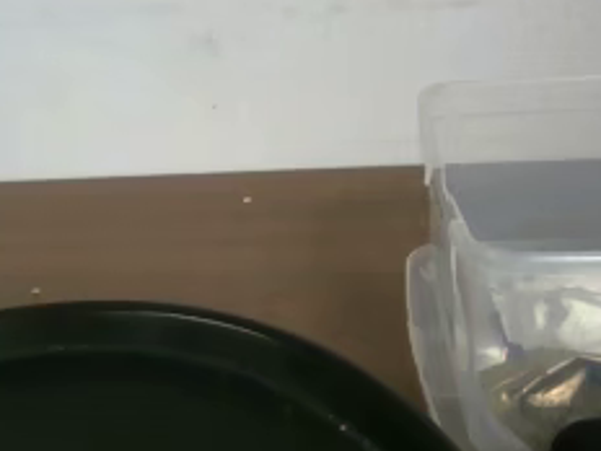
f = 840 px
> In the actual world, the spot at pixel x=566, y=211 is how far from the spot at pixel x=351, y=294?
A: 13 cm
B: 24 cm
C: 7 cm
D: 45 cm
A
> Work out how far the spot at pixel x=275, y=392 is from the camera's viewpoint.
A: 39 cm
B: 28 cm
A
> Relative to the camera, is the spot at pixel x=229, y=193 nearer than the spot at pixel x=566, y=211?
A: Yes
B: No
B
> Which is the more distant of the spot at pixel x=397, y=32 and the spot at pixel x=351, y=294?
A: the spot at pixel x=351, y=294
B: the spot at pixel x=397, y=32
B
> Estimate the camera's range to the spot at pixel x=338, y=180.
A: 33 cm
B: 61 cm
B
